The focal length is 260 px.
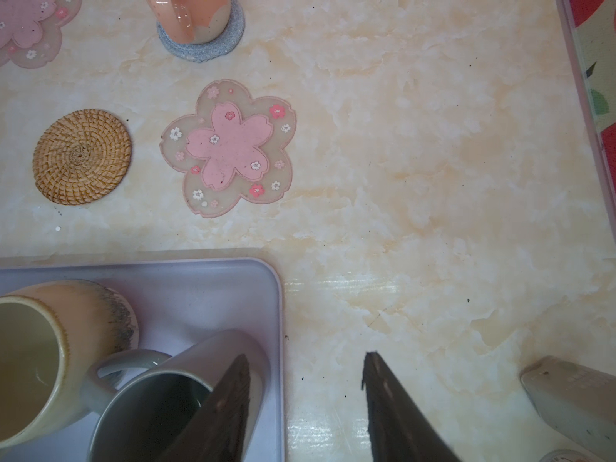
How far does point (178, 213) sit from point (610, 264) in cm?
44.9

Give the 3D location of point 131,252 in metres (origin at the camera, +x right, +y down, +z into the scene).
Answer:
(-0.186, 0.021, 0.272)

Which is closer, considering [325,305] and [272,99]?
[325,305]

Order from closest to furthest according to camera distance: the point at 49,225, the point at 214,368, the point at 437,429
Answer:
the point at 214,368
the point at 437,429
the point at 49,225

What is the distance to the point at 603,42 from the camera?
33.0 centimetres

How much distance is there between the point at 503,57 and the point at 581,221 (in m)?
0.196

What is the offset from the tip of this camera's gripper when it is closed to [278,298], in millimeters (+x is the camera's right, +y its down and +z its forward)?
(-27, 14, 157)

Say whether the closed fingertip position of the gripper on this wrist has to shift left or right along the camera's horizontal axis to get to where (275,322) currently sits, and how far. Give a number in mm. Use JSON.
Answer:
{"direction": "left", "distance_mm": 30}

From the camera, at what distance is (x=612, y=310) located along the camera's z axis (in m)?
0.257

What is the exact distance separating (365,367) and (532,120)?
348 mm

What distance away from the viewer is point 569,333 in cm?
25.4

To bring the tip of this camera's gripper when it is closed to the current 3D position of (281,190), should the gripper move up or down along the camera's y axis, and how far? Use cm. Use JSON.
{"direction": "up", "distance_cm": 8.8}

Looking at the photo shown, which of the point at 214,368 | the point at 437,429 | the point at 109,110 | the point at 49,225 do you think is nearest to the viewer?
the point at 214,368

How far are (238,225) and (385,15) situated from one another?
30.4 centimetres

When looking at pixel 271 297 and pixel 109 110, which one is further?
pixel 109 110

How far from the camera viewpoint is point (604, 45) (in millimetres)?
330

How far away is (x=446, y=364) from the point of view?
251 millimetres

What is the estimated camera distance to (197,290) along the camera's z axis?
0.262m

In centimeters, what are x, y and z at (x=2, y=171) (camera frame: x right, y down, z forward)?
(-34.6, -6.3, 28.9)

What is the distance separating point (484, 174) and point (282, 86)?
247 millimetres

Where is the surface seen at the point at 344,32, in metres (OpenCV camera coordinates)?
(0.045, -0.230, 0.313)

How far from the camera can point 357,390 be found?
24.8 centimetres

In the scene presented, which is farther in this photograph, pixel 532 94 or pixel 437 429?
pixel 532 94

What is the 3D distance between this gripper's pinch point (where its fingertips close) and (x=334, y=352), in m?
0.172

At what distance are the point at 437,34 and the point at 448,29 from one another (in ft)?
0.052

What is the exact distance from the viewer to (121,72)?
308mm

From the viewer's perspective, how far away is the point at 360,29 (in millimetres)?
313
